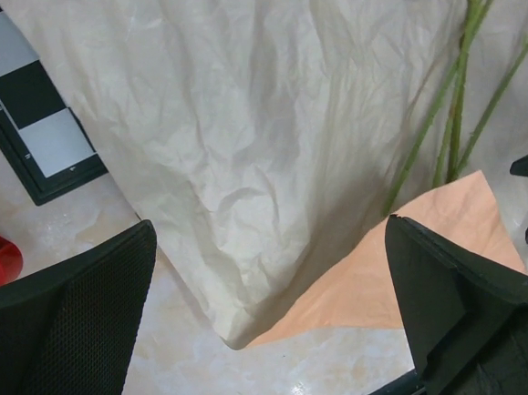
**Question:** How far is the paper at pixel (245, 71) beyond where the jaws currently end, along the gripper axis?
[A] 6.5in [B] 3.7in
**Answer:** [A]

**Question:** To get my fingers lined up with the paper at pixel (245, 71), which way and how far do I move sideways?
[A] right by 0.9in [B] left by 0.9in
**Answer:** [B]

